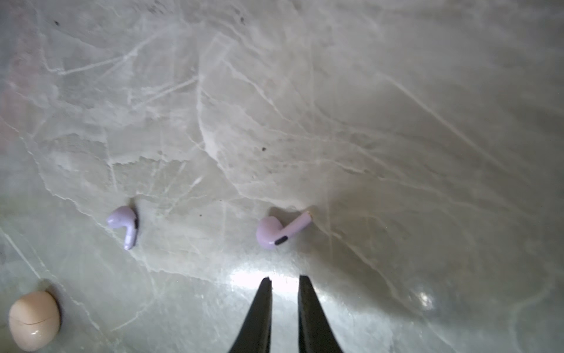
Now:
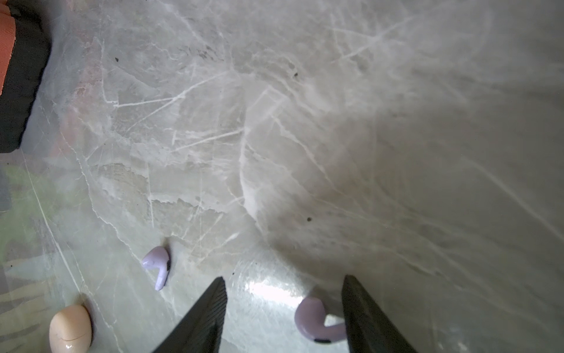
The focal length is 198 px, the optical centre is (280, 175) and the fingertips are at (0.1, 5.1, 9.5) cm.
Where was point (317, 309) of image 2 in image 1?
[275, 224]
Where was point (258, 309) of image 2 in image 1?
[226, 242]
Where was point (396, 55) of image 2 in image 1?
out of view
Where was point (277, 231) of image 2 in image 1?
[237, 166]
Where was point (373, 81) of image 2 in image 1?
[307, 18]
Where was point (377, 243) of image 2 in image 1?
[320, 157]
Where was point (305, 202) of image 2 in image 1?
[259, 135]
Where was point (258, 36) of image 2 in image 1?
out of view
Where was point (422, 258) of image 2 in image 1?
[353, 161]
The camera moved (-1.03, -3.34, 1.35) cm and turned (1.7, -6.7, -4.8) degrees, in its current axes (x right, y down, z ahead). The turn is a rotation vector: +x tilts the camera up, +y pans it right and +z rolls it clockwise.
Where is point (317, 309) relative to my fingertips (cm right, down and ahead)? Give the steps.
Same point in image 1: (275, 224)
Lens distortion: small
With the camera's turn undone = (275, 224) rotated by (-1.7, 6.7, 4.8) degrees = (294, 231)
Parallax in y = 231 - 309 = -78 px
Pixels from centre = 231 - 175 = 56 px
Depth = (focal length · move down - pixels from centre · move ahead) / parallax = (198 · (-3.34) - 56 · 1.35) / (-78) = (-661.32 - 75.6) / (-78) = -736.92 / (-78) = 9.4 cm
Right of the camera ≈ 1.7 cm
Down from the camera ≈ 5.9 cm
Offset = (right, down, depth) - fingertips = (1.7, 5.9, 9.4) - (0.1, 5.1, 9.5) = (1.6, 0.8, -0.1) cm
Between the fingers? yes
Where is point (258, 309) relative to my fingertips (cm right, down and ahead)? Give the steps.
Same point in image 1: (226, 242)
Lens distortion: small
With the camera's turn undone = (226, 242) rotated by (-1.7, 6.7, 4.8) degrees = (244, 243)
Parallax in y = 243 - 309 = -66 px
Pixels from centre = 243 - 175 = 68 px
Depth = (focal length · move down - pixels from centre · move ahead) / parallax = (198 · (-3.34) - 68 · 1.35) / (-66) = (-661.32 - 91.8) / (-66) = -753.12 / (-66) = 11.4 cm
Right of the camera ≈ -1.3 cm
Down from the camera ≈ 7.2 cm
Offset = (right, down, depth) - fingertips = (-1.3, 7.2, 11.4) - (0.1, 5.1, 9.5) = (-1.4, 2.1, 1.9) cm
Between the fingers? no
